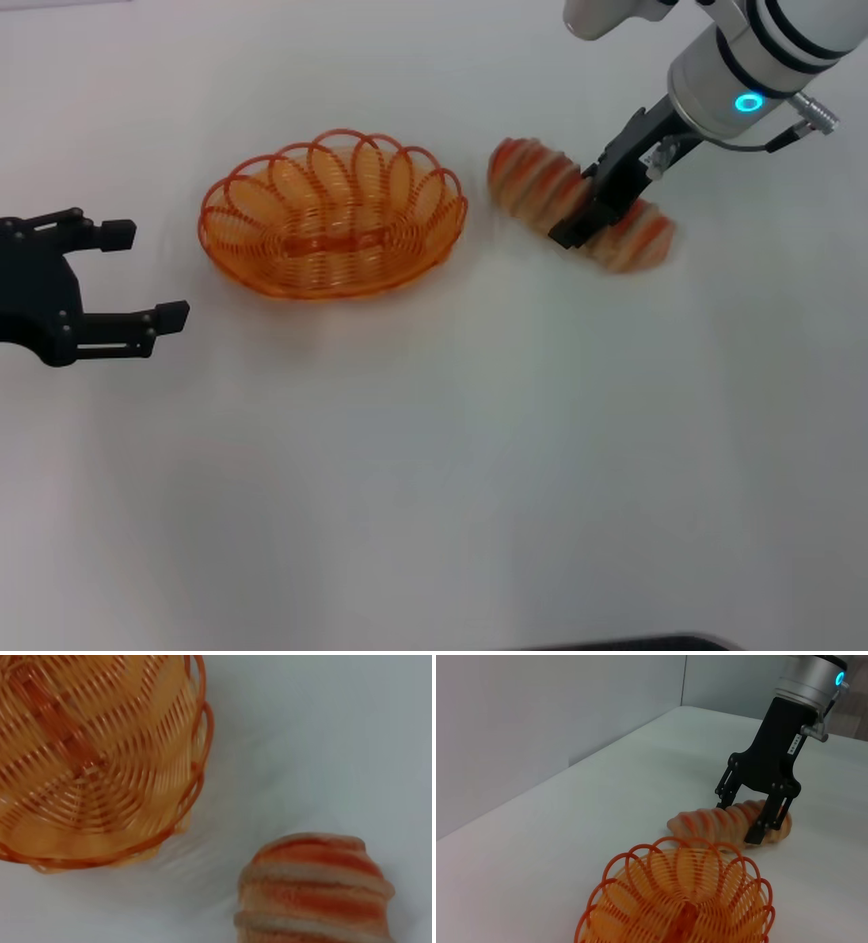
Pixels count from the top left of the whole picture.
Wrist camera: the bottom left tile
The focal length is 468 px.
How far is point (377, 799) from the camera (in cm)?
22.6
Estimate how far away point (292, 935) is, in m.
0.17
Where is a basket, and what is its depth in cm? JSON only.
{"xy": [68, 738], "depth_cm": 22.8}
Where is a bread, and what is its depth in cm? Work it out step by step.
Position in the image: (312, 913)
Edge pixels: (239, 909), (387, 909)
Apparent size = 387 - 239 = 148 px
Actual size ≈ 5.5 cm
Distance = focal length * actual size / apparent size = 468 * 5.5 / 148 = 17.4 cm
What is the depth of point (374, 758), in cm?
23.4
